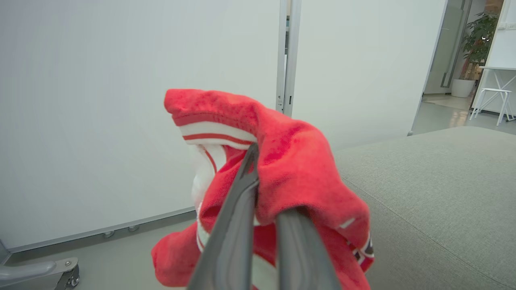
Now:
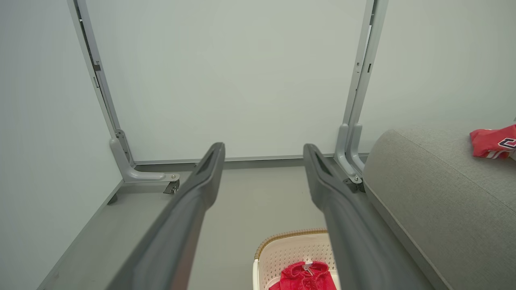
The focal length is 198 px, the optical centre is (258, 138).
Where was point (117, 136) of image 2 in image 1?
out of view
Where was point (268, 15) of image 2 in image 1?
[175, 50]
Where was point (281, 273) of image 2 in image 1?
out of view
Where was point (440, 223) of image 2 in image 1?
[383, 265]
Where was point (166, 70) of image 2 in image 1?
[39, 122]
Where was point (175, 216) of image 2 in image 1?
on the gripper
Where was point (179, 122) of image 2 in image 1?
[70, 186]
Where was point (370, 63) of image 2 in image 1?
[290, 95]
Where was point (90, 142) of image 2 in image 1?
out of view
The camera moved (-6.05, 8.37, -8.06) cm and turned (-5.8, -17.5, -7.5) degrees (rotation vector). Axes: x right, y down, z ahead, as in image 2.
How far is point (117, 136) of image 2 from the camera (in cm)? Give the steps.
Match in image 1: out of view, so can't triangulate
Depth by eye ≈ 80.2 cm
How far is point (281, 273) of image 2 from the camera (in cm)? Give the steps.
Match in image 1: out of view, so can't triangulate
Depth by eye ≈ 50.5 cm
